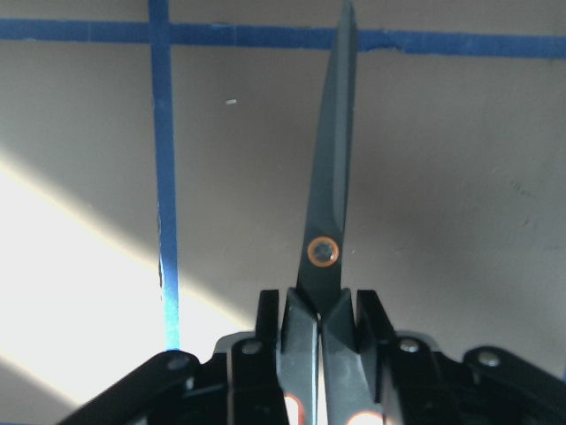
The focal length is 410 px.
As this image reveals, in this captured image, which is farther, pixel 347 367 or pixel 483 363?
pixel 347 367

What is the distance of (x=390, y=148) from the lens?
0.213 m

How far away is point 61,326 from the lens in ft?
0.804

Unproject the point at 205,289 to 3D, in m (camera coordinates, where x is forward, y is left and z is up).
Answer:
(0.236, 0.048, -0.045)

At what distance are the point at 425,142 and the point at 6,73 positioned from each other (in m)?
0.217

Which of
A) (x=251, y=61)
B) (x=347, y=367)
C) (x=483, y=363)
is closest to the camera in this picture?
(x=483, y=363)

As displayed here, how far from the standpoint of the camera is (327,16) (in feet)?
0.649

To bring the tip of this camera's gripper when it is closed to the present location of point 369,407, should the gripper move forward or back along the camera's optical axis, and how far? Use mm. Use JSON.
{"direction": "back", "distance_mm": 24}

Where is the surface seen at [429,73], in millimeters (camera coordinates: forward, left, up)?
(203, -69, 68)

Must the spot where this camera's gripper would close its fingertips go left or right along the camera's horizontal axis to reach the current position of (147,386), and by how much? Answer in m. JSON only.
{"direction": "left", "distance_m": 0.044}

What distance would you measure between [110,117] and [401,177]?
15.4 centimetres

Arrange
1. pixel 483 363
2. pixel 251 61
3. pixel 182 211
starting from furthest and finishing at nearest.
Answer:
pixel 182 211 > pixel 251 61 > pixel 483 363

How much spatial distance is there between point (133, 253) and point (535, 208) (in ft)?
0.720

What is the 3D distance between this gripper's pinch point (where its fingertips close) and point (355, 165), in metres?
0.087

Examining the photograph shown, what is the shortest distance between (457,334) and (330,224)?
0.148m

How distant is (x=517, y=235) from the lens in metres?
0.222

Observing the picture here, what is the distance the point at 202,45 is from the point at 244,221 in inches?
3.61

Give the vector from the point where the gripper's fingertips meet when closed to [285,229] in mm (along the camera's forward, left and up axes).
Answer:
(66, 14, 29)

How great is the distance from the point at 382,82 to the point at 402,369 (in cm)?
14.8

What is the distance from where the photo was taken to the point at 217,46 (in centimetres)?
20.3

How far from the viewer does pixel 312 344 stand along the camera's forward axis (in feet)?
0.449

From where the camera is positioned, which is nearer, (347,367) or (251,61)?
(347,367)

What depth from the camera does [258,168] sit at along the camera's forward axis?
217 millimetres

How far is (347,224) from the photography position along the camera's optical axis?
0.733 feet

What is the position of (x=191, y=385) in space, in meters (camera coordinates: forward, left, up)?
(0.101, 0.024, -0.043)

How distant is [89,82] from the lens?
20.9 centimetres

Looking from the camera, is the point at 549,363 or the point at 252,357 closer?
the point at 252,357
